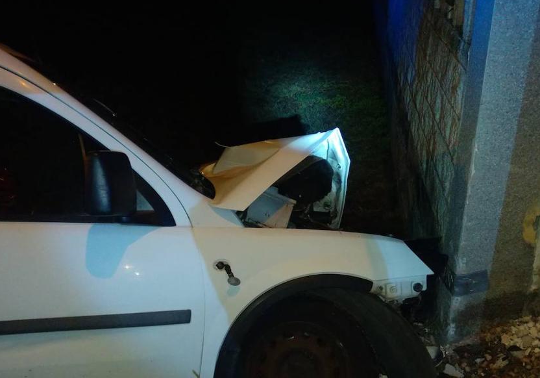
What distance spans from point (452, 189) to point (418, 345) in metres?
1.01

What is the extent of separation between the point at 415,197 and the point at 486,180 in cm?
151

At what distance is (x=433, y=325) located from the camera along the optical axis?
148 inches

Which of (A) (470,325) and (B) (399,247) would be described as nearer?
(B) (399,247)

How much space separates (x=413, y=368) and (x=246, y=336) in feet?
3.04

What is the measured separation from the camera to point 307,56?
953cm

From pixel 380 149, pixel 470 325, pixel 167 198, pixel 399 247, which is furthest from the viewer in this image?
pixel 380 149

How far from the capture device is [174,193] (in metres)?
2.56

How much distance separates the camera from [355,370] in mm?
2962

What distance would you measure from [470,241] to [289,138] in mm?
1193

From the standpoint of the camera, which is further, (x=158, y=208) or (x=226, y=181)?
(x=226, y=181)

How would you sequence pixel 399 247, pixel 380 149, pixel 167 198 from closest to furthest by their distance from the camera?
1. pixel 167 198
2. pixel 399 247
3. pixel 380 149

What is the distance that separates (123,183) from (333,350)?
53.9 inches

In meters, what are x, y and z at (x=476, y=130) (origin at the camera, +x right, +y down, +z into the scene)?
(1.10, -0.31, 3.16)

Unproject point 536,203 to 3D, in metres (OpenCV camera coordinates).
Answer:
(1.51, 0.08, 3.37)

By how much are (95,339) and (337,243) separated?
1188 millimetres

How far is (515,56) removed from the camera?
3.00m

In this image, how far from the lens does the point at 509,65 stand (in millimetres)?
3025

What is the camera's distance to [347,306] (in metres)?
2.97

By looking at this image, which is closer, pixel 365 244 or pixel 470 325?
pixel 365 244

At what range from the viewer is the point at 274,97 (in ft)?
26.1

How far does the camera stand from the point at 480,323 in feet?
11.8

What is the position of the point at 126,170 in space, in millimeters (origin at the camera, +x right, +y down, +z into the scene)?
(-556, -72, 2282)
